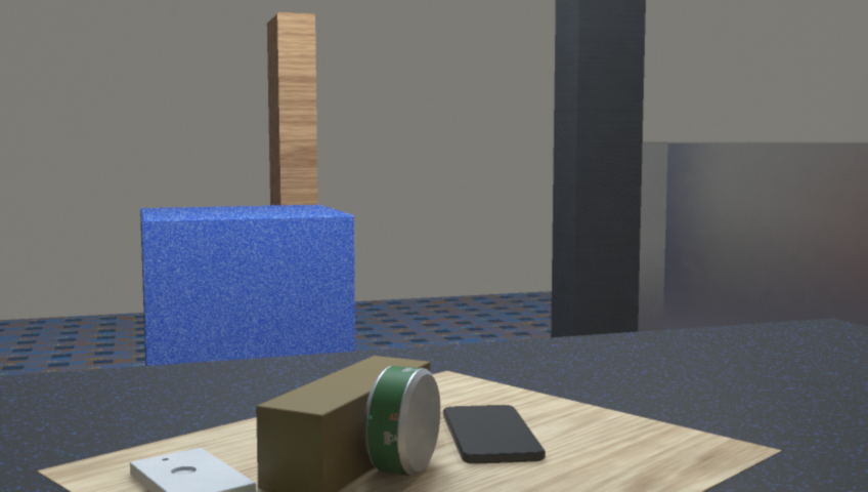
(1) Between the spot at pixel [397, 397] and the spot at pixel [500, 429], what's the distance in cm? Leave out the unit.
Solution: 15.8
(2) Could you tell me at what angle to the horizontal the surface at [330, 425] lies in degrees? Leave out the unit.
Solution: 90
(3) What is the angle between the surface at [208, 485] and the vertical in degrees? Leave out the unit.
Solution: 90
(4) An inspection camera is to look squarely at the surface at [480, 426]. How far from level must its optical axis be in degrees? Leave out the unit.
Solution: 90
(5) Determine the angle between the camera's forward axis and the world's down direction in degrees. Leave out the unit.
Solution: 84
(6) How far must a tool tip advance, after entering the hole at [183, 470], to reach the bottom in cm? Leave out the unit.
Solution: 0.3
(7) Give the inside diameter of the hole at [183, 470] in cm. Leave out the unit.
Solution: 2.0
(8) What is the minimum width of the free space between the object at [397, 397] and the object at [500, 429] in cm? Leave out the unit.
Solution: 2.4
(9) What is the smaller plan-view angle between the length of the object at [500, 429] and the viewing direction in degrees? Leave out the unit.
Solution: 6
